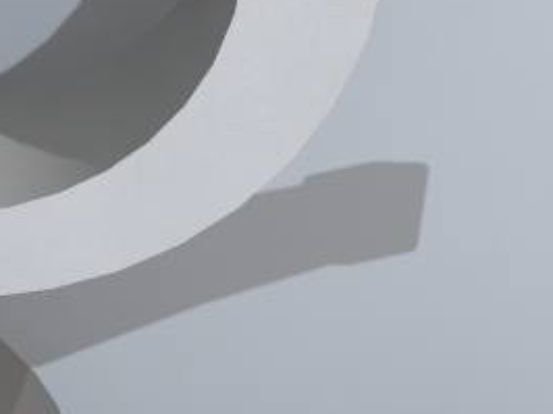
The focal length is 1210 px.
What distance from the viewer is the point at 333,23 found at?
0.411 ft

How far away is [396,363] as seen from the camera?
0.652 ft

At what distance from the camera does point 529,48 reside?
158 millimetres

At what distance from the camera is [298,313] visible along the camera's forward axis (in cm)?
19.0

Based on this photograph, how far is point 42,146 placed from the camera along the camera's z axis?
14.8cm

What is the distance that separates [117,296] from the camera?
187mm

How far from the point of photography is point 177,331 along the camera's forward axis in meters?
0.193

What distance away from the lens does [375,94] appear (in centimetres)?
16.2

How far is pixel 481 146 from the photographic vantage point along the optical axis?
16.9 cm
